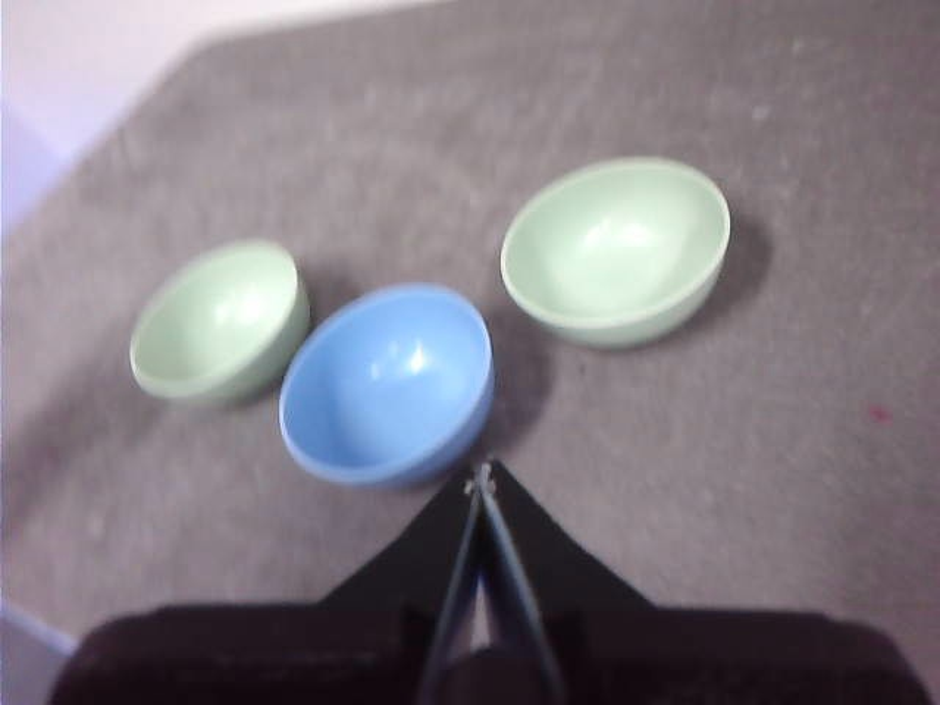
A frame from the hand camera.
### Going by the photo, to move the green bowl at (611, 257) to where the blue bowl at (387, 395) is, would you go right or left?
left

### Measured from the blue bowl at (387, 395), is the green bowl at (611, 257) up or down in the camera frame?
up

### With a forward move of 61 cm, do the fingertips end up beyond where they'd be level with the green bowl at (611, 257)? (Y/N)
Y

